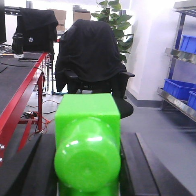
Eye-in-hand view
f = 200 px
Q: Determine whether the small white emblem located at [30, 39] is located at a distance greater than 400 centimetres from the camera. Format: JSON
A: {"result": false}
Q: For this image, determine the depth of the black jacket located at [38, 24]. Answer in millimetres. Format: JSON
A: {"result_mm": 1932}
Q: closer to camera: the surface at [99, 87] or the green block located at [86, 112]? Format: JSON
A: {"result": "green block located at [86, 112]"}
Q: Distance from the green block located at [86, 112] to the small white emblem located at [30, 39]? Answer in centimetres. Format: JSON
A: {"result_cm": 215.5}
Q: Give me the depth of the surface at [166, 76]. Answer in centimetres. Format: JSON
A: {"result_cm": 270.1}
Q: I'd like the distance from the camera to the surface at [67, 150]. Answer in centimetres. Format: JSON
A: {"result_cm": 8.2}
